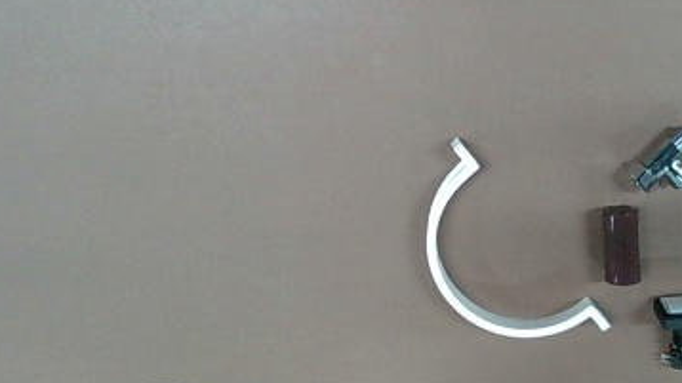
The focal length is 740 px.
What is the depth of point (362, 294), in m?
0.626
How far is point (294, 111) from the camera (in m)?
0.602
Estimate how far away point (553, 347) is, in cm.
63.3
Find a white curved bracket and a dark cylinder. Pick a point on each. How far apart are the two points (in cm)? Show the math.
White curved bracket: pixel (511, 326), depth ≈ 60.8 cm
Dark cylinder: pixel (621, 220), depth ≈ 59.1 cm
Gap across the image ≈ 12.5 cm
Depth gap = 60.8 - 59.1 = 1.7 cm
Total distance = √(gap across the image² + depth gap²) = √(12.5² + 1.7²) = 12.6 cm
